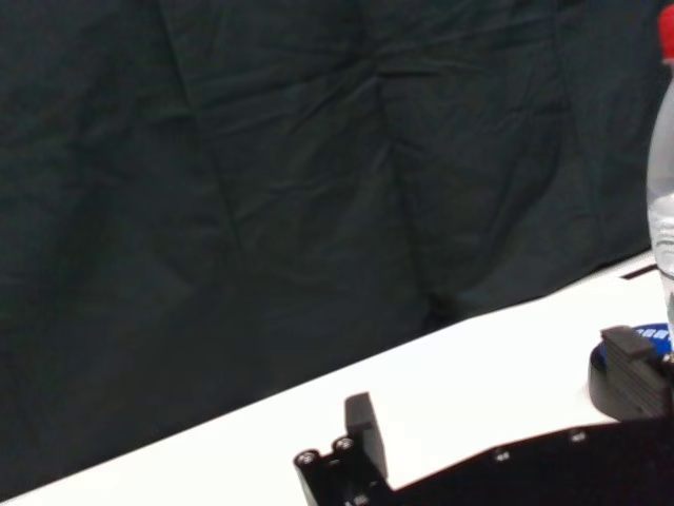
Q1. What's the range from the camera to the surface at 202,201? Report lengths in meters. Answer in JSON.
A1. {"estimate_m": 0.517}

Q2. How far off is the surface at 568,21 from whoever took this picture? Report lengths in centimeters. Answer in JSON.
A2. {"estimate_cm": 59.6}

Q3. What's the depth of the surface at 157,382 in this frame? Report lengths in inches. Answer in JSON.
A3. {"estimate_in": 21.3}

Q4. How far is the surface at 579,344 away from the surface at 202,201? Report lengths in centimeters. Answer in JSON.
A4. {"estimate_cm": 32.3}

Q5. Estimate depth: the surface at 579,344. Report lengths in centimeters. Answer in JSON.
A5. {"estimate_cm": 50.6}

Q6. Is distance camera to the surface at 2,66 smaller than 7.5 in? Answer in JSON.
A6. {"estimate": false}

